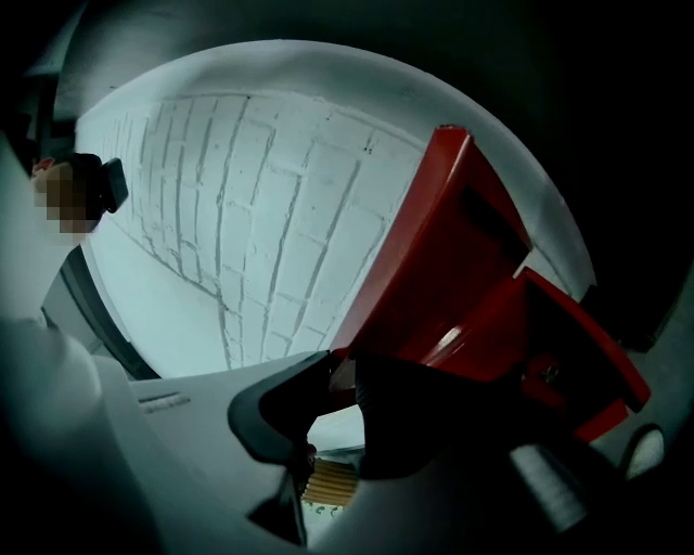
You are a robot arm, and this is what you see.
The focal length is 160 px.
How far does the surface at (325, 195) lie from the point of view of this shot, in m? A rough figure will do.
0.19 m.

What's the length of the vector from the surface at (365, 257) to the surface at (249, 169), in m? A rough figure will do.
0.21 m.

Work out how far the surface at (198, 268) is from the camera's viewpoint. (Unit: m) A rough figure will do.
0.29 m.

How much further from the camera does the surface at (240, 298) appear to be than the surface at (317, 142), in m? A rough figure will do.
0.14 m.

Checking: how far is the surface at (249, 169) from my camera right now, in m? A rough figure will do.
0.18 m.

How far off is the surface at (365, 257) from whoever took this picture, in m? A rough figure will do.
0.22 m.

